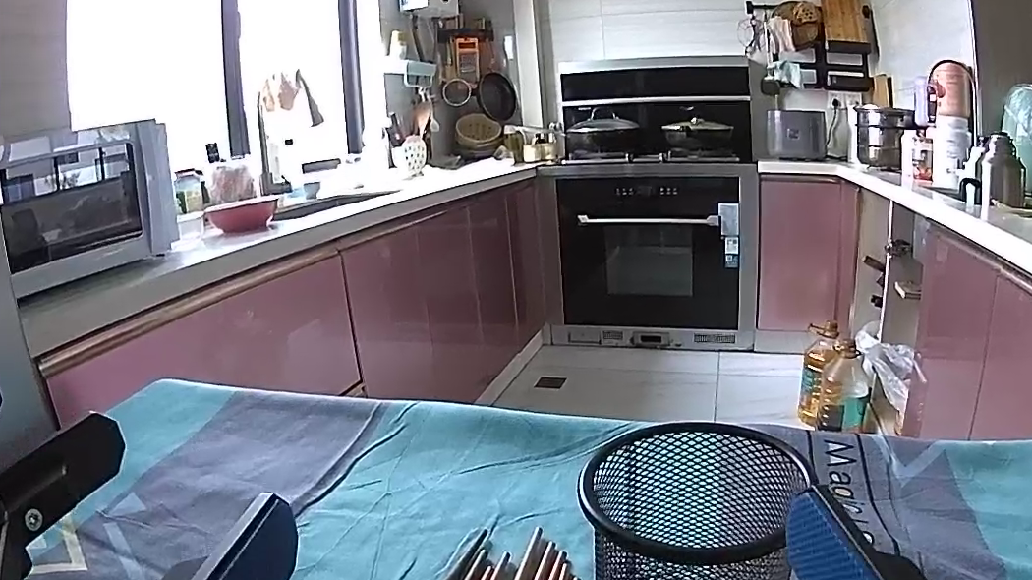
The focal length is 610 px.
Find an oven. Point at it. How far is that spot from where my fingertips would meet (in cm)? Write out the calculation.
Where the fingertips would meet: at (543, 498), depth ≈ 12.9 cm
Oven: at (657, 242), depth ≈ 243.2 cm
Forward = object depth − fingertip depth = 243.2 − 12.9 = 230.3 cm
Right of the fingertips ≈ 48.7 cm
Down from the fingertips ≈ -40.2 cm
Straight-line distance = √(forward² + right² + down²) = √(230.3² + 48.7² + (-40.2)²) = 238.8 cm
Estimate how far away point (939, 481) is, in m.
0.321
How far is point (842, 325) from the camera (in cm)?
223.9
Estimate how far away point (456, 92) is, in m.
2.762
